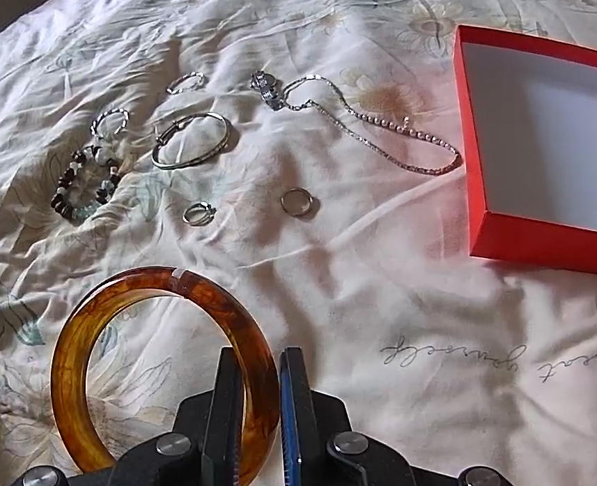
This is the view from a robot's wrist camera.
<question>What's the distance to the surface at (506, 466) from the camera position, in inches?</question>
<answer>Estimated at 6.2 in.</answer>
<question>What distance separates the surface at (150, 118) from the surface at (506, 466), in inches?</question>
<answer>Roughly 15.2 in.</answer>
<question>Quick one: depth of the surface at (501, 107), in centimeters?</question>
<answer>29.7 cm from the camera.</answer>
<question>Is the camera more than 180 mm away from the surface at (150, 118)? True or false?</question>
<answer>true</answer>
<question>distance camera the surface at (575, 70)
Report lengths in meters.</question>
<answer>Depth: 0.296 m.</answer>
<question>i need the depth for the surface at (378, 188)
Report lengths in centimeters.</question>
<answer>The depth is 27.9 cm.</answer>
